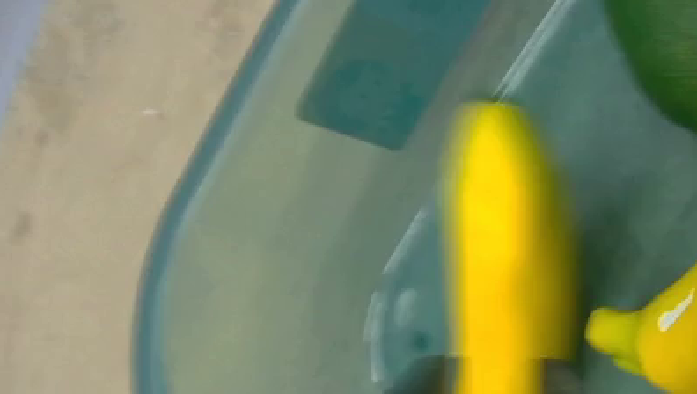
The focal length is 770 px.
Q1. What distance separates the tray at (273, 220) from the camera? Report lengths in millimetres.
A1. roughly 271 mm

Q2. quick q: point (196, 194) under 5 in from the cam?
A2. no

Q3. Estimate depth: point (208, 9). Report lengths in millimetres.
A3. roughly 415 mm

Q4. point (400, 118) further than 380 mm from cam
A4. no

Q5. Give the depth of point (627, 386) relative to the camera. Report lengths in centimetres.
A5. roughly 23.2 cm

